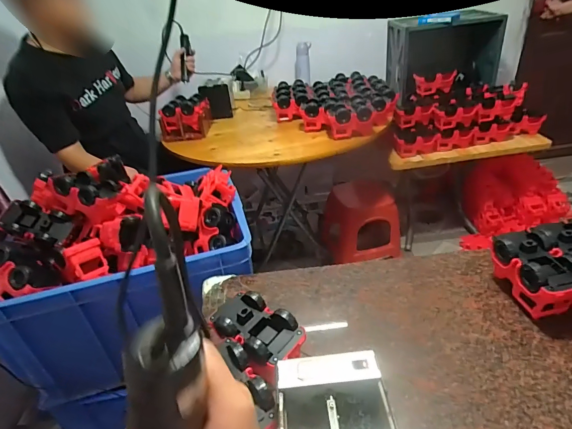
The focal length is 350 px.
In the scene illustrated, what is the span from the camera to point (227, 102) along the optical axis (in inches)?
59.07

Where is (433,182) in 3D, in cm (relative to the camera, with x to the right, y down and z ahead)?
(84.3, -18.6, 201.4)

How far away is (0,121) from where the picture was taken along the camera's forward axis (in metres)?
1.21

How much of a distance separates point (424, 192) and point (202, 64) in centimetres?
148.3

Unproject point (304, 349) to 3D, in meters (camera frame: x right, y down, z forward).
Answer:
(0.033, 0.242, 0.629)

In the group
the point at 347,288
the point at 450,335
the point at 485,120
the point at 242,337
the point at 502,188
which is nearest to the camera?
the point at 242,337

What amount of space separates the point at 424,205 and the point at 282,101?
45.71 inches

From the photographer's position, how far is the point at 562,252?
2.041 ft

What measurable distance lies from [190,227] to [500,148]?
1.35 meters

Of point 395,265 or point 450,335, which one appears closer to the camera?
point 450,335

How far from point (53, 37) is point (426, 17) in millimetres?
1470

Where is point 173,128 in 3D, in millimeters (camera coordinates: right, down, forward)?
(-438, -335, 1363)

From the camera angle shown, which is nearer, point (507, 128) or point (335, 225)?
point (507, 128)

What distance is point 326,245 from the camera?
1891mm

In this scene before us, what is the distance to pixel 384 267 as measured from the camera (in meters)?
0.77

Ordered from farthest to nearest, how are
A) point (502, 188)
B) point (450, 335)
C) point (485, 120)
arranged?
point (502, 188), point (485, 120), point (450, 335)

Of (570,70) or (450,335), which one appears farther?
(570,70)

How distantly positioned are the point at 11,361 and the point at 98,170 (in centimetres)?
49.6

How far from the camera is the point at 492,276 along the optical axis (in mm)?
724

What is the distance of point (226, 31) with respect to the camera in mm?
2036

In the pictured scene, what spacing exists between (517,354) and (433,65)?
1449 mm

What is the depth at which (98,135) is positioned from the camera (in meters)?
1.28

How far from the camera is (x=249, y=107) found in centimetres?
171.3
